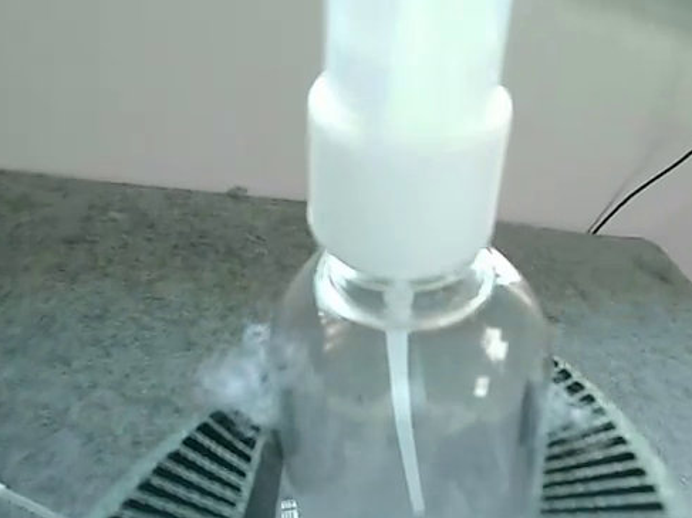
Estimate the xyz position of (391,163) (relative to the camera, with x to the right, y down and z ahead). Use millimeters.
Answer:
(5, -10, 70)

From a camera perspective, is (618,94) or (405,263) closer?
(405,263)

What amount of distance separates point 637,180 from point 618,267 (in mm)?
100

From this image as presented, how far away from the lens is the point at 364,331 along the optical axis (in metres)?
0.088

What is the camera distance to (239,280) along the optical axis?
15.36 inches

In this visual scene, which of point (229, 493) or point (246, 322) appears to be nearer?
point (229, 493)

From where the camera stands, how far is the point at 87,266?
0.356 meters

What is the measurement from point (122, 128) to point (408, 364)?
369 mm

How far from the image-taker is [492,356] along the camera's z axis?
3.48 inches

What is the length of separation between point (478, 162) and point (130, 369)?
0.893 ft

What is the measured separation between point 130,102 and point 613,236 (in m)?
0.482

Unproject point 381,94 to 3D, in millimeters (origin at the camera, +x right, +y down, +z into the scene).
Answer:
(4, -17, 67)

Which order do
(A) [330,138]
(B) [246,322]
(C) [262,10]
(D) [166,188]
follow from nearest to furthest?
(A) [330,138] < (B) [246,322] < (C) [262,10] < (D) [166,188]

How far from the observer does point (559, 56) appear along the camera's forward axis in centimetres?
50.8

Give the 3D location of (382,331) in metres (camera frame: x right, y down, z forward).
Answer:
(0.005, 0.010, 0.087)

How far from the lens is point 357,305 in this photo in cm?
8.8

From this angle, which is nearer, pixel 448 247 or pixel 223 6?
pixel 448 247

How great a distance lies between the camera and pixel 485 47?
0.212 feet

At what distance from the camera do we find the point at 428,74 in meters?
0.065

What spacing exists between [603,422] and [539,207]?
1.772 ft

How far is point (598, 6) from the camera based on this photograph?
19.26 inches

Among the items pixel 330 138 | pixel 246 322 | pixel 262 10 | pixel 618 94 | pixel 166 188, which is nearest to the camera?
pixel 330 138

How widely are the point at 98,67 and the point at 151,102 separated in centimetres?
3.7
